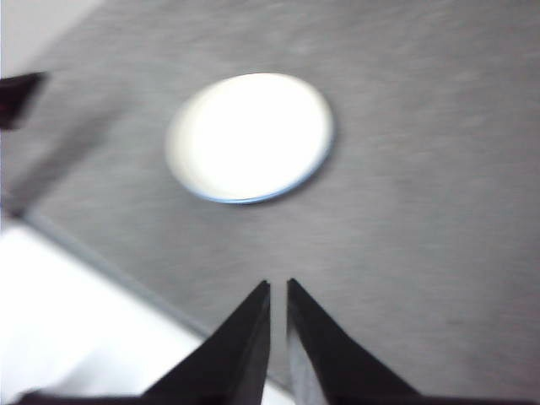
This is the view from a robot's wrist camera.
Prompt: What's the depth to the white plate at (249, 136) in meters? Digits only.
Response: 0.518

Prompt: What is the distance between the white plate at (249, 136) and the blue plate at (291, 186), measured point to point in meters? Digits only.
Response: 0.106

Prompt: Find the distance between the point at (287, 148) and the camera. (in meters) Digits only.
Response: 0.493

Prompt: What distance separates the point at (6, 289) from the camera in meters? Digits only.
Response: 0.478

